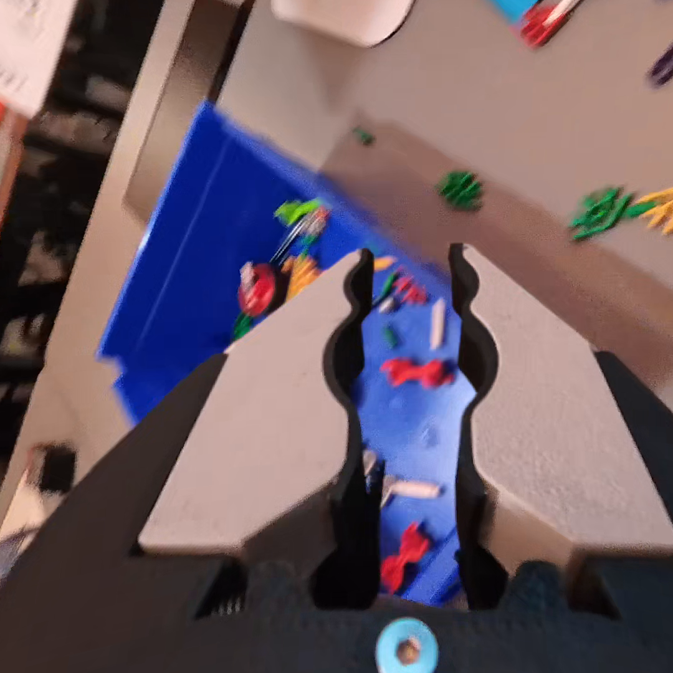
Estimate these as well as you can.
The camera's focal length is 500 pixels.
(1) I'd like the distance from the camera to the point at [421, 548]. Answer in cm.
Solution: 30.7 centimeters.
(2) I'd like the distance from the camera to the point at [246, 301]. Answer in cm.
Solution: 41.2 centimeters.
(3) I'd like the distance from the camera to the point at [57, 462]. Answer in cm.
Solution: 67.3 centimeters.
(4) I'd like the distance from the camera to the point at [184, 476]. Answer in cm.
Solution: 7.7 centimeters.
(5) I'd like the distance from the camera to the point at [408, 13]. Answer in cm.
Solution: 34.3 centimeters.
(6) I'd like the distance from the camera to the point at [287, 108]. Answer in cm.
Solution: 43.2 centimeters.
